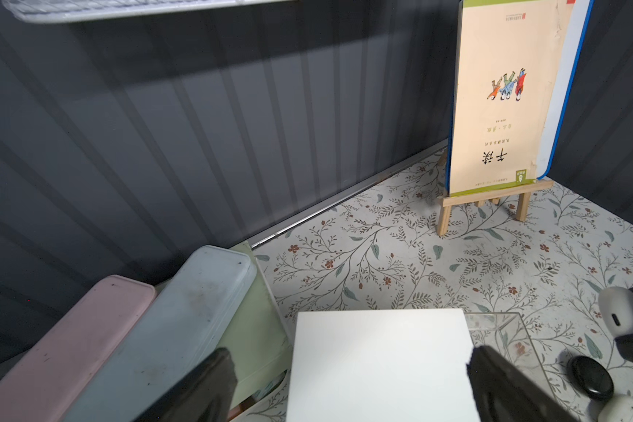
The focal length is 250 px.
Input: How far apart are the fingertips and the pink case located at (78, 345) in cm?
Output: 32.9 cm, roughly.
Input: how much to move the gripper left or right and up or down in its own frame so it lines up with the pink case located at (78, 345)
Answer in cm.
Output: The gripper should go 27.9 cm left and 13.4 cm down.
